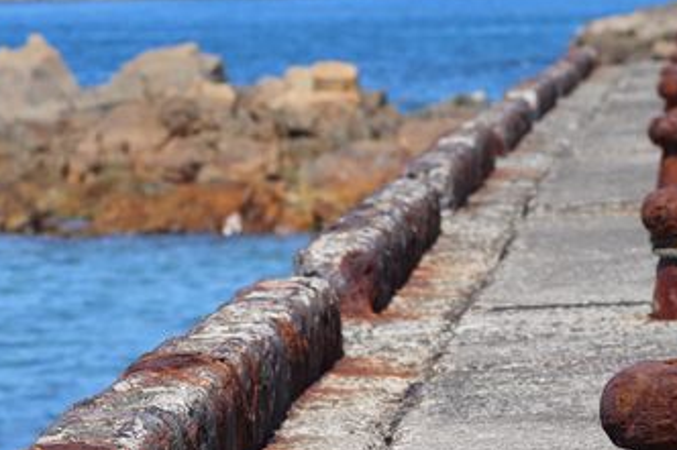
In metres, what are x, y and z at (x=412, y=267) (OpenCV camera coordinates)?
(0.26, 0.15, 9.02)

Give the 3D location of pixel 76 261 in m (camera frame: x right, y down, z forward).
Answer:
(-2.78, 0.39, 27.45)

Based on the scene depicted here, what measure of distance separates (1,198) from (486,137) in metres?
18.5

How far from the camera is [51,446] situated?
4435mm

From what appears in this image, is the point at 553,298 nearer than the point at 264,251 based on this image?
Yes

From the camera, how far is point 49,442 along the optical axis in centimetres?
447

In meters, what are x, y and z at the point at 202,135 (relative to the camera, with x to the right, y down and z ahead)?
(-1.78, -1.18, 34.10)

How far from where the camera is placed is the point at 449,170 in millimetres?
11050

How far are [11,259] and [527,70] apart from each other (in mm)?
51995

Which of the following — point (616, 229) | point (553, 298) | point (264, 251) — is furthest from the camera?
point (264, 251)

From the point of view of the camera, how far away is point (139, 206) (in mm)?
29187

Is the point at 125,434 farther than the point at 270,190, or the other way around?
the point at 270,190

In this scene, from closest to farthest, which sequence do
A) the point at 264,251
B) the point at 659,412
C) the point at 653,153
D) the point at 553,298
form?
the point at 659,412, the point at 553,298, the point at 653,153, the point at 264,251

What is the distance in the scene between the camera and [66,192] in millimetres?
31428

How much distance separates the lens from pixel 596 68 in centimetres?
2726

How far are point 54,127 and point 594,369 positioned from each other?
33.1 metres

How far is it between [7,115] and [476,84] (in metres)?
24.2

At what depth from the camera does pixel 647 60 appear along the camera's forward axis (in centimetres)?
3016

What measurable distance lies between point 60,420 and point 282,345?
130 cm

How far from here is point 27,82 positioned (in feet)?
161

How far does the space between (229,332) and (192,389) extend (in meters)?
0.65

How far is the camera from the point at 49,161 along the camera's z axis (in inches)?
1300

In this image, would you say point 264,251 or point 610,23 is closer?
point 264,251
